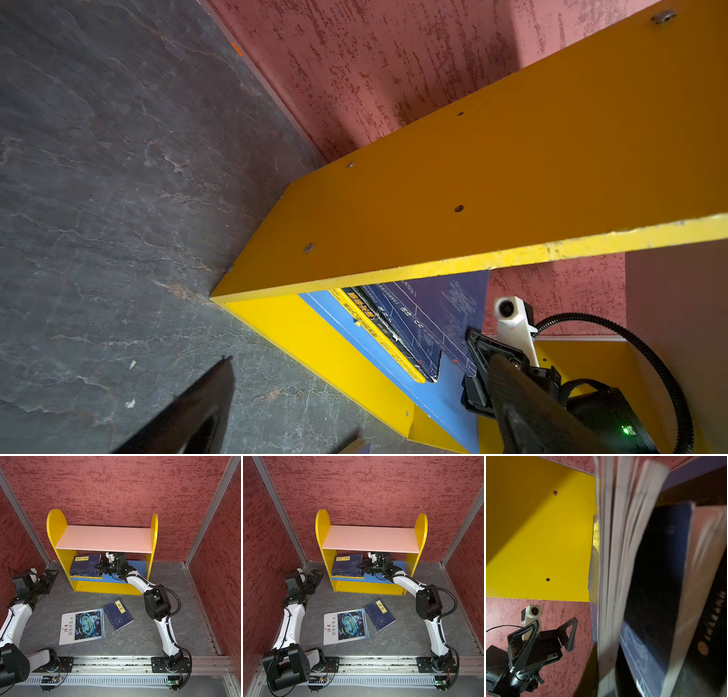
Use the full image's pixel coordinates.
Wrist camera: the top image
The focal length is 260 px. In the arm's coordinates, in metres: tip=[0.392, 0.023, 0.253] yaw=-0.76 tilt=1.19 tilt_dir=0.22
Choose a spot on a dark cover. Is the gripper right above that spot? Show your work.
Dark cover: at (381, 321)
Spot straight below the gripper: (131, 358)
Error right in the picture ≈ 0.131 m
Error up in the picture ≈ 0.028 m
Picture right, in the arm's axes = (cos(yaw), sin(yaw)) = (cos(-0.76), sin(-0.76)) = (0.725, -0.689)
Picture up, in the arm's axes = (-sin(yaw), cos(yaw)) = (0.689, 0.725)
Move = error right × picture right + error up × picture up = 0.131 × (0.725, -0.689) + 0.028 × (0.689, 0.725) = (0.114, -0.070) m
New position = tip + move = (0.392, 0.023) + (0.114, -0.070) = (0.506, -0.047) m
Length of the move = √(0.114² + (-0.070)²) = 0.134 m
Lined up (within 0.02 m)? 0.134 ≥ 0.02, so no
